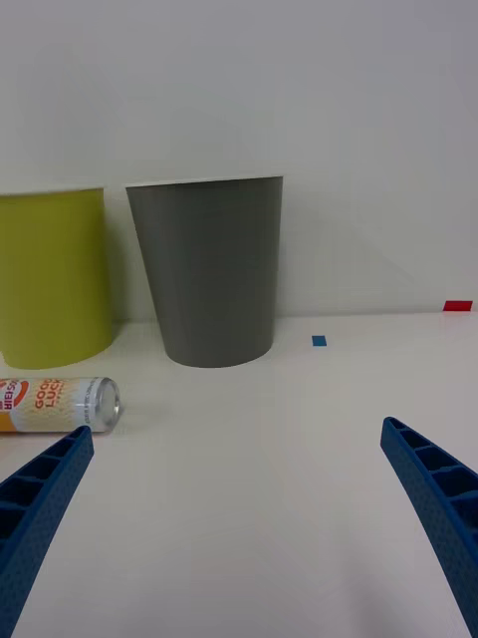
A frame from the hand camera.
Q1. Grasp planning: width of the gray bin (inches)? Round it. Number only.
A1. 7

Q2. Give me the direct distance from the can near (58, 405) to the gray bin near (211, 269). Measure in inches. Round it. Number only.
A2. 8

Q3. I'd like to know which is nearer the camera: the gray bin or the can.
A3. can

